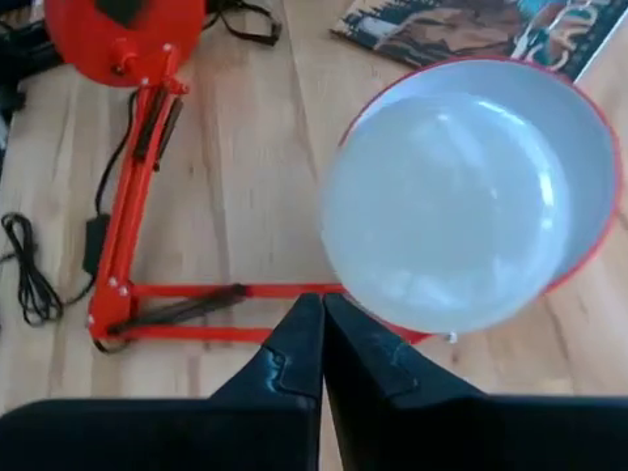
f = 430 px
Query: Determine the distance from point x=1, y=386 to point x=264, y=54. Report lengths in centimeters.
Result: 40.4 centimeters
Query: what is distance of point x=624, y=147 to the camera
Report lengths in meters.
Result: 0.322 meters
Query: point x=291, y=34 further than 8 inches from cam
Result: yes
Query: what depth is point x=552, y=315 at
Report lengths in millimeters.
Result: 289 millimeters
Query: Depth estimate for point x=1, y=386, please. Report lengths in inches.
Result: 14.1 inches
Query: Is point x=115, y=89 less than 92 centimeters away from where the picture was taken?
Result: yes
